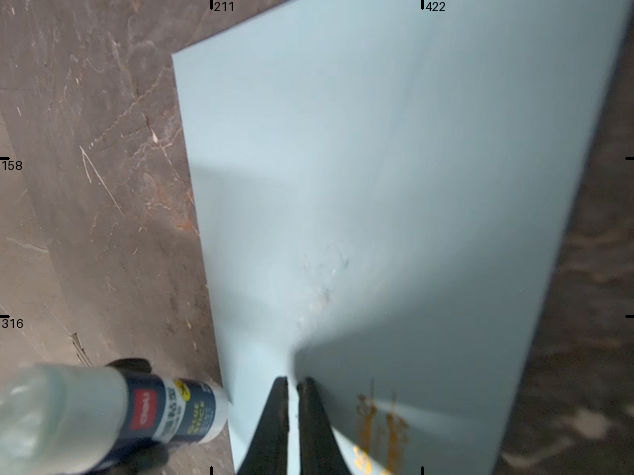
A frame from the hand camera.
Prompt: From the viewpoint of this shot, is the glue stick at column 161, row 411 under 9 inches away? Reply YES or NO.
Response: YES

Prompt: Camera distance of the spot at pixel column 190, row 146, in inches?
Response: 3.9 inches.

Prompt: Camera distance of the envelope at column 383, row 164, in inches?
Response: Estimated at 2.4 inches.

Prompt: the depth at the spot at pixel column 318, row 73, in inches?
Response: 2.5 inches or so.

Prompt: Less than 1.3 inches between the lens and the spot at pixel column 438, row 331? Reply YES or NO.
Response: NO

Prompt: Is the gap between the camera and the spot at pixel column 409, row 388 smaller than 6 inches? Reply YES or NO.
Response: YES

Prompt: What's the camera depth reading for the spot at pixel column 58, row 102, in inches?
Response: About 7.1 inches from the camera.

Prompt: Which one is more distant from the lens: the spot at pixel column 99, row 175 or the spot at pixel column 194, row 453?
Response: It would be the spot at pixel column 194, row 453.

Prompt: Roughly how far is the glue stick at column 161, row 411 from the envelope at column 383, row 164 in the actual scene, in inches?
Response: ~4.6 inches

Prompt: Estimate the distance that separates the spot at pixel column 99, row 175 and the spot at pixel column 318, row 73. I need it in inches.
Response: I'd say 7.2 inches.

